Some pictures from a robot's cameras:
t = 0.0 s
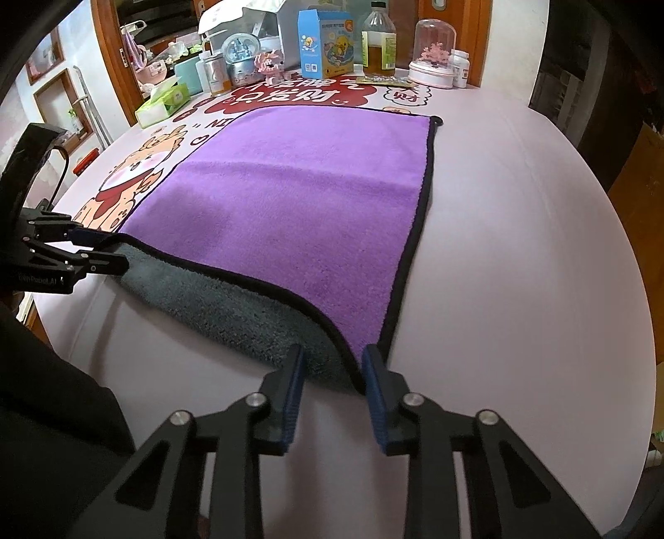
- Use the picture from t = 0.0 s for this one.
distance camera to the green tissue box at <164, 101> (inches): 15
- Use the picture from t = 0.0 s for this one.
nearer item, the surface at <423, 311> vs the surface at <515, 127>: surface at <423, 311>
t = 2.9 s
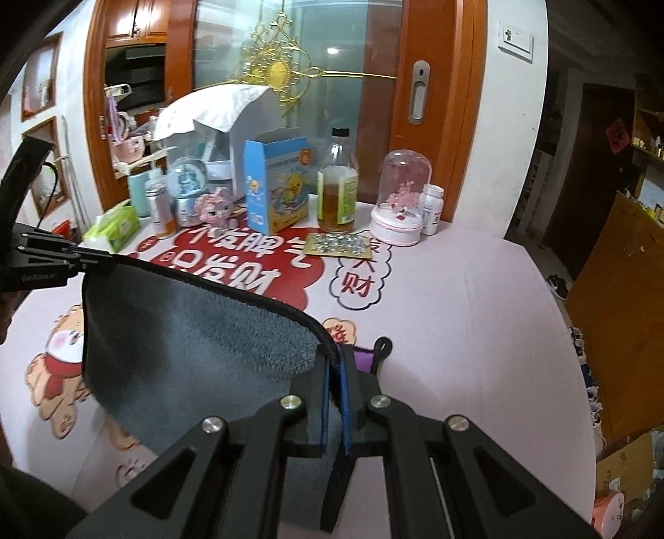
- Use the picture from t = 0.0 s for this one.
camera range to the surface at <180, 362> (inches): 5
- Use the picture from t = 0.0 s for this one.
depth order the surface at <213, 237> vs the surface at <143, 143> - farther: surface at <143, 143>
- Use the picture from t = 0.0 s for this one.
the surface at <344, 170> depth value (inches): 8
